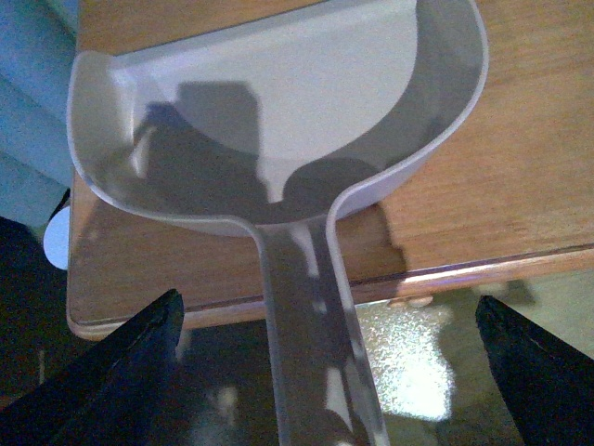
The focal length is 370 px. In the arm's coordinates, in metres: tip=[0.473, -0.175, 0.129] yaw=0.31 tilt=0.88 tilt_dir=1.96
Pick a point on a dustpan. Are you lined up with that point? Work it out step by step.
Dustpan: at (278, 103)
Where the gripper would land if lowered straight down: (327, 318)
Gap right in the picture ≈ -0.028 m
Gap up in the picture ≈ 0.138 m
Picture right, in the arm's axes = (cos(yaw), sin(yaw)) = (cos(0.31), sin(0.31)) = (0.952, 0.305)
Picture up, in the arm's axes = (-sin(yaw), cos(yaw)) = (-0.305, 0.952)
Move = gap right × picture right + gap up × picture up = -0.028 × (0.952, 0.305) + 0.138 × (-0.305, 0.952) = (-0.069, 0.123) m
Target = tip + move = (0.473, -0.175) + (-0.069, 0.123) = (0.404, -0.052) m
Distance to move = √((-0.069)² + 0.123²) = 0.141 m
Lined up (within 0.02 m)? 0.141 ≥ 0.02, so no
